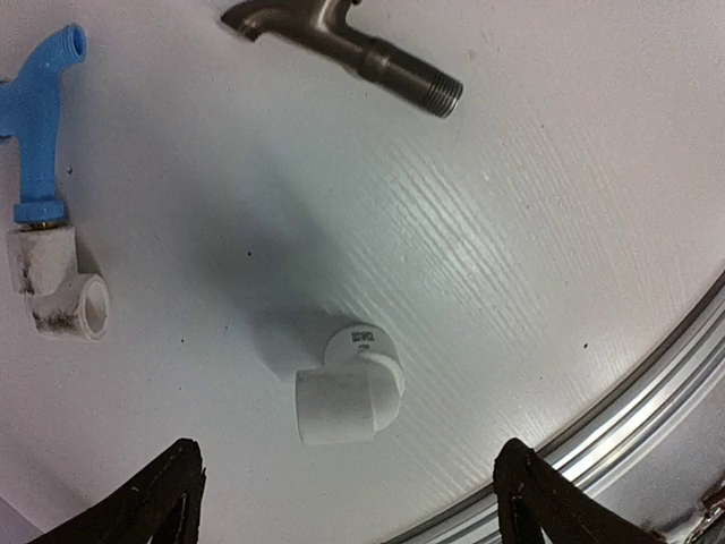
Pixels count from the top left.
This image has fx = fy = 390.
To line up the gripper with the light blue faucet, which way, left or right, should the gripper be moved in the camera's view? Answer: left
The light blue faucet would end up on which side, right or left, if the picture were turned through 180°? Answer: right
